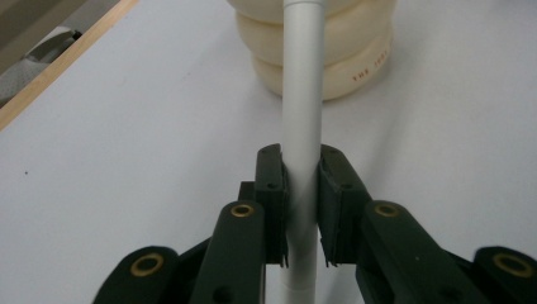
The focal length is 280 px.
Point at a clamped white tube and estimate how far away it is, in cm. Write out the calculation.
Pixel: (300, 246)
Edge pixels: (283, 151), (320, 152)
Apparent size = √((320 - 283)² + (152 - 151)²) = 37 px
True size ≈ 1.2 cm
Distance = focal length · true size / apparent size = 280 · 1.2 / 37 = 9.1 cm
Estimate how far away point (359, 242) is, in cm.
7.4
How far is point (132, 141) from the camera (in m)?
0.23
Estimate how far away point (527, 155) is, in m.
0.15
